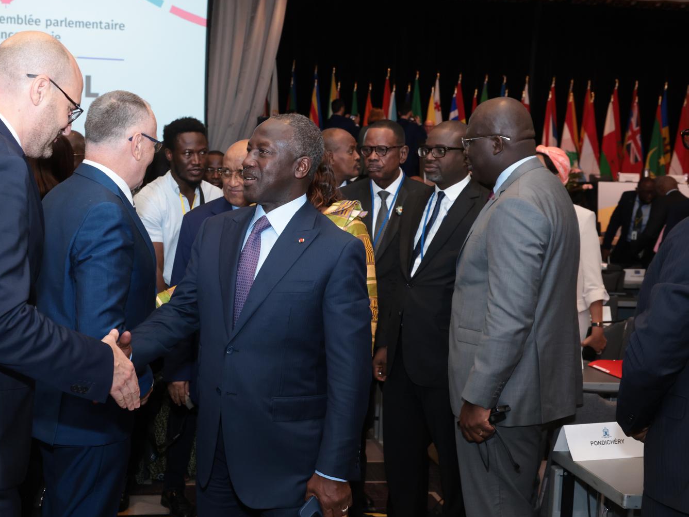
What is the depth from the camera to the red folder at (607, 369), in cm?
345.9
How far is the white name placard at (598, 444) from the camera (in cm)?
260.5
